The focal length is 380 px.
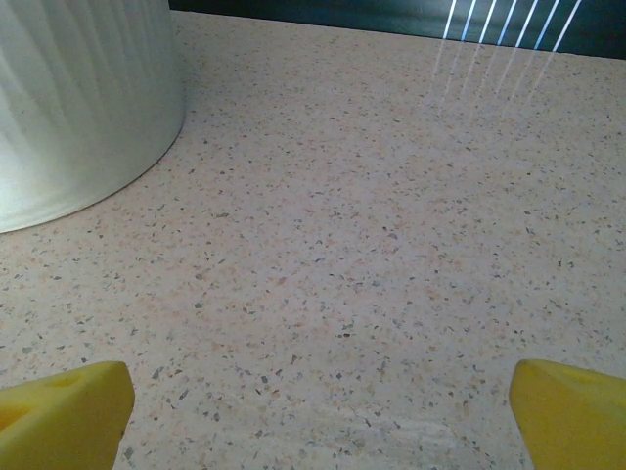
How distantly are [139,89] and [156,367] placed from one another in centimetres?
15.2

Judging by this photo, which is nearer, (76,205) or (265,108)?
(76,205)

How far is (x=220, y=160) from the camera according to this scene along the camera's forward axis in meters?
0.261

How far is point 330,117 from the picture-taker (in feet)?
0.977

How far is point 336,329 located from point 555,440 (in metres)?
0.114

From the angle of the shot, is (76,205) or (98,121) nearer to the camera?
(98,121)

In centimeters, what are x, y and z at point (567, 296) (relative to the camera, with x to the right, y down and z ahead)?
(13.4, 3.0, 20.1)

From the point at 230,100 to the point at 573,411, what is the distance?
0.988 ft

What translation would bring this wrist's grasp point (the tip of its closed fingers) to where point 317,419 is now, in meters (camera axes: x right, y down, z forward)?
(0.000, 0.040, 0.065)

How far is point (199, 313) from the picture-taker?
0.187 m

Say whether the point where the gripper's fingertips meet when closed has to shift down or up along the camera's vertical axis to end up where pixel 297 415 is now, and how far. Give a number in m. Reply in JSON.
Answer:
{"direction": "down", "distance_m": 0.039}

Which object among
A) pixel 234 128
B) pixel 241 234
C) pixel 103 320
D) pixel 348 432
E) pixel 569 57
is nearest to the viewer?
pixel 348 432

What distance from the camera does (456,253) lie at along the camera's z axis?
0.710ft

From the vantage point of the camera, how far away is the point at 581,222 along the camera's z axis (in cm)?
23.5

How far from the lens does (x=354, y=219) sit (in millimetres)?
230

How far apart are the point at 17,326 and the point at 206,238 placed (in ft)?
0.321

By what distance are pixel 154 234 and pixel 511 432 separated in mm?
201

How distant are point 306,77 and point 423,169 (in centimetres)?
14.5

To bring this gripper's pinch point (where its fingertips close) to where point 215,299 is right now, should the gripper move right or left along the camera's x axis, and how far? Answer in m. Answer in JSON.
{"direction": "left", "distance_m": 0.051}

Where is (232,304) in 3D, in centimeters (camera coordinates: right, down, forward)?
(-4.1, 3.2, 19.1)

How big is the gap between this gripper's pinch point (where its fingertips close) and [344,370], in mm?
83

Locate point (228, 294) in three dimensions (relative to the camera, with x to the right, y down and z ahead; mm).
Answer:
(-44, 28, 195)

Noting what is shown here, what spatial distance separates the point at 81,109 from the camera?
0.190 m

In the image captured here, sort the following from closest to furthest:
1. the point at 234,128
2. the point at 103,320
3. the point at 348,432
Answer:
1. the point at 348,432
2. the point at 103,320
3. the point at 234,128

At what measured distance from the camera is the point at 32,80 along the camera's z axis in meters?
0.167

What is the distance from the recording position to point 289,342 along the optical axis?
0.180 meters

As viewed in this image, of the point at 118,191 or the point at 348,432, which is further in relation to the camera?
the point at 118,191
